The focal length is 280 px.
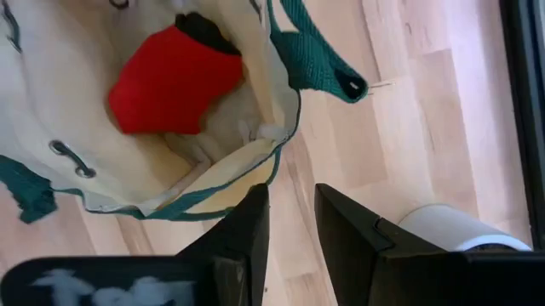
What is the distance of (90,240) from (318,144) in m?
0.247

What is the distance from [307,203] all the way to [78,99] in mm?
209

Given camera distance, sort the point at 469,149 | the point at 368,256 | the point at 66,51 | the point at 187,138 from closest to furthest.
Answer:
the point at 368,256, the point at 66,51, the point at 187,138, the point at 469,149

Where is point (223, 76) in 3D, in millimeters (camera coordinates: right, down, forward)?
(-36, -57, 211)

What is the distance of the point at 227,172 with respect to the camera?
13.0cm

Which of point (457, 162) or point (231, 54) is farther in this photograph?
point (457, 162)

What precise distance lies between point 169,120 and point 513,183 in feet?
1.120

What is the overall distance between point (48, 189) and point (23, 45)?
8.7 cm

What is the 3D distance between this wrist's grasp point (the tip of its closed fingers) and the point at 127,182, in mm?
112

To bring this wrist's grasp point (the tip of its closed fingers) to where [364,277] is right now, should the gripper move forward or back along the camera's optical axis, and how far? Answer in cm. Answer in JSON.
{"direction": "back", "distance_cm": 4.4}

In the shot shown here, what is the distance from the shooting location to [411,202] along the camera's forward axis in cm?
28.3

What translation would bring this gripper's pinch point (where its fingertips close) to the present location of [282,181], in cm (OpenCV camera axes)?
(0.0, 1.1, 16.6)

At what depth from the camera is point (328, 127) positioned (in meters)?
0.270

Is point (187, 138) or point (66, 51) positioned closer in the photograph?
point (66, 51)

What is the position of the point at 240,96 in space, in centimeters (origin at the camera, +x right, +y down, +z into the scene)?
(-2.8, -5.0, 25.2)

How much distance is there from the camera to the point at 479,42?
26.6 centimetres

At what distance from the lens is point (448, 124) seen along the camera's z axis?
0.901 ft

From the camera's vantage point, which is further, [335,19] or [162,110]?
[335,19]

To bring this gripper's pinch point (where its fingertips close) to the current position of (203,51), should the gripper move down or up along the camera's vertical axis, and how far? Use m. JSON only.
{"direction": "up", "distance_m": 0.090}

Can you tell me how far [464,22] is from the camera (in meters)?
0.264

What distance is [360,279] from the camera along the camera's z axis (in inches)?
2.64

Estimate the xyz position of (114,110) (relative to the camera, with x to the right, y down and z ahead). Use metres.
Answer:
(-0.113, -0.030, 0.199)

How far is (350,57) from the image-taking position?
263 millimetres

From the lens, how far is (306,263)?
0.287 meters

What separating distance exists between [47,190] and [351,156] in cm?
23.6

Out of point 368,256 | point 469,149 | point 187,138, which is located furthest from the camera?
point 469,149

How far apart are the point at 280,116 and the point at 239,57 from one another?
4.00 inches
